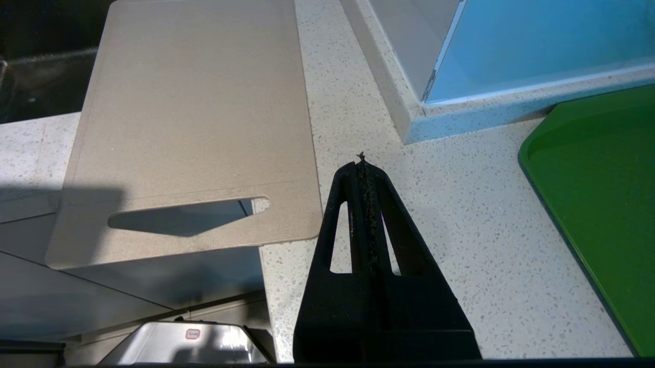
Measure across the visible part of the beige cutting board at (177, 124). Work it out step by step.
Physical size ≈ 26.0 cm
Edge pixels: (76, 137), (307, 108)
Size in the image = √((307 - 76)² + (137 - 108)²) = 233 px
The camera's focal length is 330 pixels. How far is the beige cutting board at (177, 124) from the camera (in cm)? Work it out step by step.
Depth = focal length · physical size / size in the image = 330 · 26.0 / 233 = 36.8 cm
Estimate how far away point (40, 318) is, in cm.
74.0
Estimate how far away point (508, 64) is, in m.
0.313
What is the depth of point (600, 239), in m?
0.316
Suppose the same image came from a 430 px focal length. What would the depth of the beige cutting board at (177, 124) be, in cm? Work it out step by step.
Depth = focal length · physical size / size in the image = 430 · 26.0 / 233 = 48.0 cm
